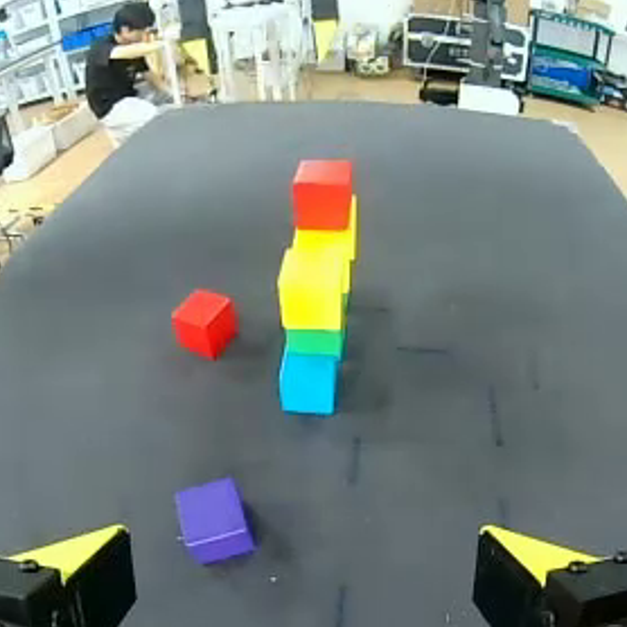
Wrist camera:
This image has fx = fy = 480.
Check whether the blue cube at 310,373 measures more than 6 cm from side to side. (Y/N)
N
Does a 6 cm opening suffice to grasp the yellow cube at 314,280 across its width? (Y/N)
Y
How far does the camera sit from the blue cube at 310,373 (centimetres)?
Approximately 26.7 cm.
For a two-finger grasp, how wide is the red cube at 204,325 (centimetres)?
4.0 cm or so.
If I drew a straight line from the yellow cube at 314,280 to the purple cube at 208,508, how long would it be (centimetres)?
Around 11.9 cm.
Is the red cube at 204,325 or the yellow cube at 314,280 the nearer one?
The yellow cube is closer.
